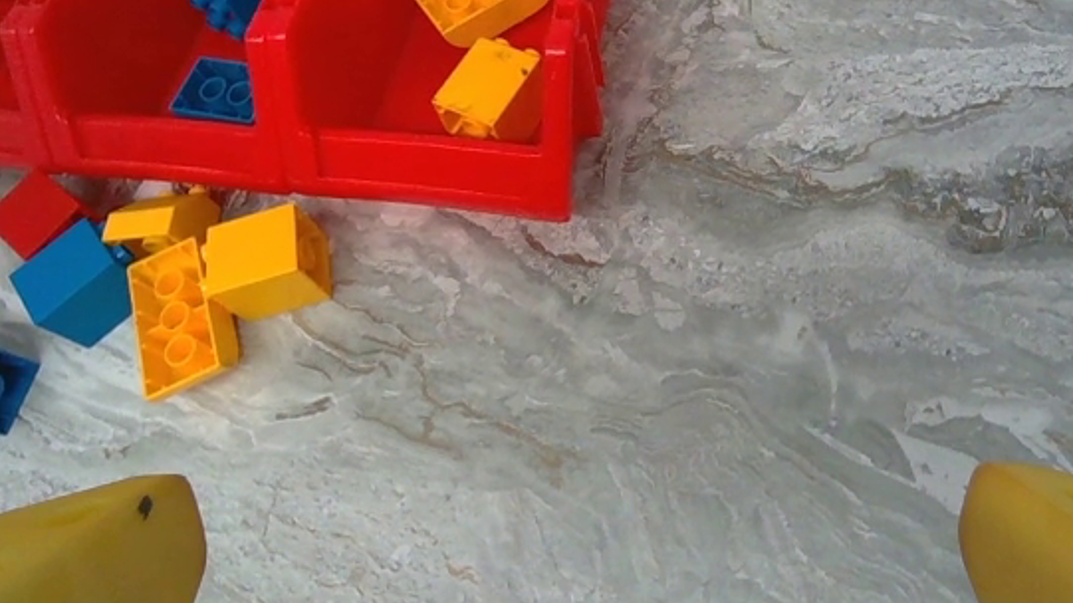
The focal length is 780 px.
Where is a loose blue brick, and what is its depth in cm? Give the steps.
Position in the image: (72, 282)
Opposite edges: (45, 245), (113, 328)
Apparent span = √((113 - 45)² + (328 - 245)²) = 107 px
Actual span ≈ 4.4 cm
Distance = focal length · actual span / apparent span = 780 · 4.4 / 107 = 32.1 cm
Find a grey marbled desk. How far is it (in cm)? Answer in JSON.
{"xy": [830, 235], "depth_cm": 30.4}
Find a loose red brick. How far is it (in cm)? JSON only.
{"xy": [32, 215], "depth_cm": 33.8}
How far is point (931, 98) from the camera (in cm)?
32.5
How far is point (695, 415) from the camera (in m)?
0.280
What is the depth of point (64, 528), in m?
0.076
